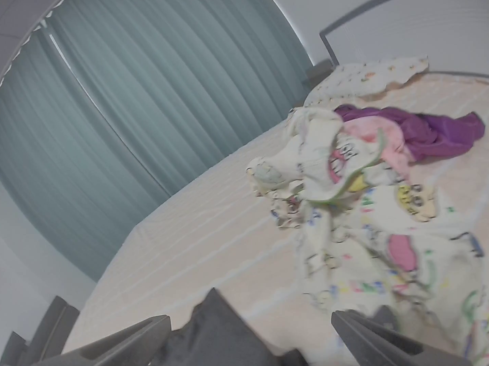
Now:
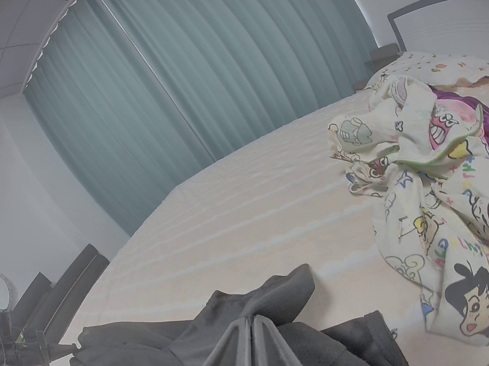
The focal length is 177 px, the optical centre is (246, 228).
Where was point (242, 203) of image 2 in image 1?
[189, 246]
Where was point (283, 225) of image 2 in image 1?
[221, 267]
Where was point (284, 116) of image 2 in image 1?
[230, 144]
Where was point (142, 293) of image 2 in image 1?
hidden
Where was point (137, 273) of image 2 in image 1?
[104, 326]
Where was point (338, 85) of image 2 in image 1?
[279, 108]
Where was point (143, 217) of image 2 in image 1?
[107, 261]
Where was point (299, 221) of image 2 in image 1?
[234, 262]
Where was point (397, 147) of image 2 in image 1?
[303, 185]
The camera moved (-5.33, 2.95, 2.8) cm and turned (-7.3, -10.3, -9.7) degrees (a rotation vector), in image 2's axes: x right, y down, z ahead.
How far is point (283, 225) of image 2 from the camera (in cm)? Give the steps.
Same point in image 1: (221, 267)
Lens distortion: small
With the camera's turn undone = (221, 267) rotated by (7.3, 10.3, 9.7) degrees = (249, 242)
Disparity in x = 249 - 283 = -34 px
Pixels from centre = 249 - 246 = 3 px
Depth = (focal length · move right - pixels from centre · move ahead) / disparity = (177 · (-5.33) - 3 · 2.8) / (-34) = (-943.41 - 8.4) / (-34) = -951.81 / (-34) = 28.0 cm
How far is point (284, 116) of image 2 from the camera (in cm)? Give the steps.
Same point in image 1: (230, 144)
Lens distortion: too large to triangulate
Depth by eye ≈ 124.9 cm
